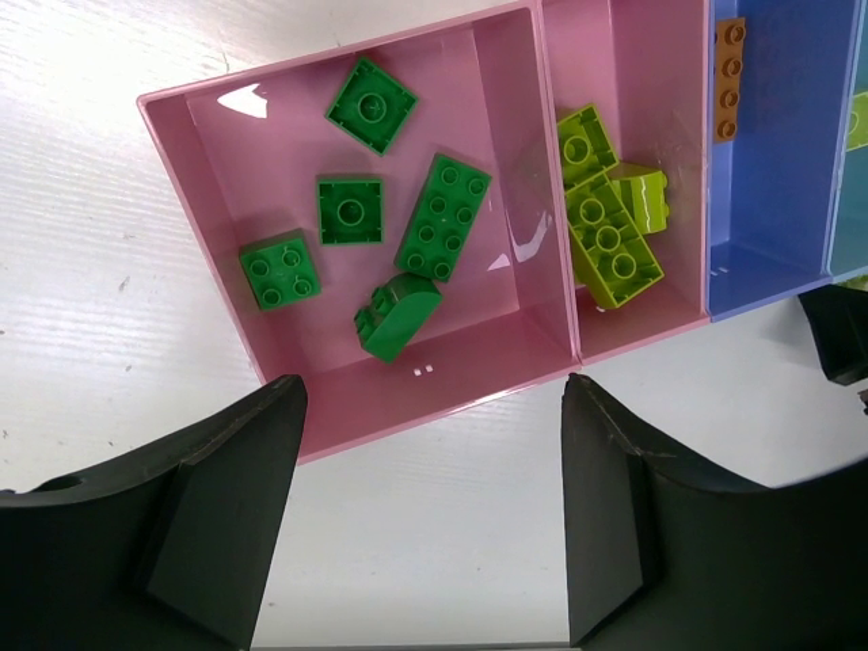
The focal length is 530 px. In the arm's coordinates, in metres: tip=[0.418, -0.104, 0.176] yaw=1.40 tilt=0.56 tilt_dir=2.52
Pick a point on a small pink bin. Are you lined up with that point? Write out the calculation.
Small pink bin: at (638, 56)
Going straight down, the gripper lands at: (349, 257)
Error right in the picture ≈ 0.145 m
Error up in the picture ≈ 0.100 m
Picture right, in the arm's axes = (cos(yaw), sin(yaw)) = (cos(1.40), sin(1.40)) = (0.170, 0.985)
Picture up, in the arm's axes = (-sin(yaw), cos(yaw)) = (-0.985, 0.170)
Move = error right × picture right + error up × picture up = 0.145 × (0.170, 0.985) + 0.100 × (-0.985, 0.170) = (-0.074, 0.160) m
Goal = tip + move = (0.418, -0.104) + (-0.074, 0.160) = (0.344, 0.056) m
Distance to move = √((-0.074)² + 0.160²) = 0.176 m
Lined up (within 0.02 m)? 0.176 ≥ 0.02, so no
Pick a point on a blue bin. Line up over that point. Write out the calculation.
Blue bin: at (766, 190)
Going straight down, the gripper lands at: (349, 257)
Error right in the picture ≈ 0.239 m
Error up in the picture ≈ 0.032 m
Picture right, in the arm's axes = (cos(yaw), sin(yaw)) = (cos(1.40), sin(1.40)) = (0.170, 0.985)
Picture up, in the arm's axes = (-sin(yaw), cos(yaw)) = (-0.985, 0.170)
Move = error right × picture right + error up × picture up = 0.239 × (0.170, 0.985) + 0.032 × (-0.985, 0.170) = (0.009, 0.241) m
Goal = tip + move = (0.418, -0.104) + (0.009, 0.241) = (0.427, 0.137) m
Distance to move = √(0.009² + 0.241²) = 0.241 m
Lined up already (within 0.02 m)? 0.241 ≥ 0.02, so no
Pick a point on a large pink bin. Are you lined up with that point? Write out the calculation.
Large pink bin: at (219, 151)
Going straight down, the gripper lands at: (349, 257)
Error right in the picture ≈ -0.059 m
Error up in the picture ≈ 0.056 m
Picture right, in the arm's axes = (cos(yaw), sin(yaw)) = (cos(1.40), sin(1.40)) = (0.170, 0.985)
Picture up, in the arm's axes = (-sin(yaw), cos(yaw)) = (-0.985, 0.170)
Move = error right × picture right + error up × picture up = -0.059 × (0.170, 0.985) + 0.056 × (-0.985, 0.170) = (-0.065, -0.049) m
Goal = tip + move = (0.418, -0.104) + (-0.065, -0.049) = (0.353, -0.153) m
Distance to move = √((-0.065)² + (-0.049)²) = 0.081 m
Lined up (within 0.02 m)? 0.081 ≥ 0.02, so no
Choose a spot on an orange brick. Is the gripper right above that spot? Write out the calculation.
Orange brick: at (731, 80)
Going straight down, the gripper lands at: (349, 257)
Error right in the picture ≈ 0.214 m
Error up in the picture ≈ 0.091 m
Picture right, in the arm's axes = (cos(yaw), sin(yaw)) = (cos(1.40), sin(1.40)) = (0.170, 0.985)
Picture up, in the arm's axes = (-sin(yaw), cos(yaw)) = (-0.985, 0.170)
Move = error right × picture right + error up × picture up = 0.214 × (0.170, 0.985) + 0.091 × (-0.985, 0.170) = (-0.053, 0.226) m
Goal = tip + move = (0.418, -0.104) + (-0.053, 0.226) = (0.365, 0.122) m
Distance to move = √((-0.053)² + 0.226²) = 0.232 m
Lined up (within 0.02 m)? 0.232 ≥ 0.02, so no
